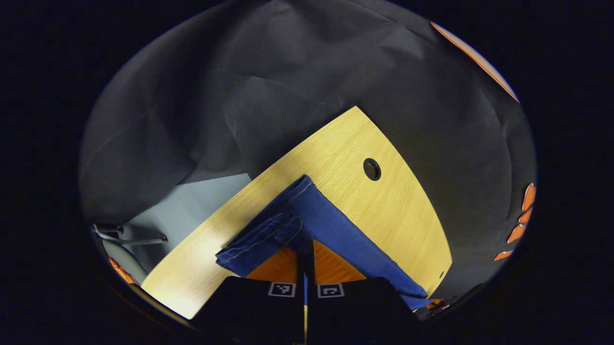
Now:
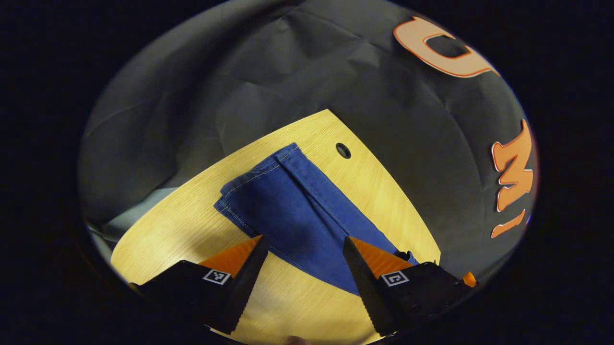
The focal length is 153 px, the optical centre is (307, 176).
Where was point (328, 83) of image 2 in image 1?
[355, 73]
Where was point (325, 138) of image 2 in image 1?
[351, 154]
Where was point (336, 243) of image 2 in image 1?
hidden
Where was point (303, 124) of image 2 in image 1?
[322, 138]
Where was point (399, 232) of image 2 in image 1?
[415, 256]
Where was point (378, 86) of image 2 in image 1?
[423, 84]
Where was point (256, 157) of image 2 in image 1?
[255, 204]
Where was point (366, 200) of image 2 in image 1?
[388, 231]
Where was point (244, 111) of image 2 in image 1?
[255, 109]
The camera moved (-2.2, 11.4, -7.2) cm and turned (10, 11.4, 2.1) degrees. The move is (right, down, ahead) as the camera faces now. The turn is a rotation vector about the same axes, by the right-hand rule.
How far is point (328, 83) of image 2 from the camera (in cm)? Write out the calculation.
In image 1: (355, 73)
Lens distortion: too large to triangulate
Depth by eye: about 39.8 cm
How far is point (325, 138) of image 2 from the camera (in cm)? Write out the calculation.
In image 1: (351, 154)
Lens distortion: too large to triangulate
Depth by eye: about 38.4 cm
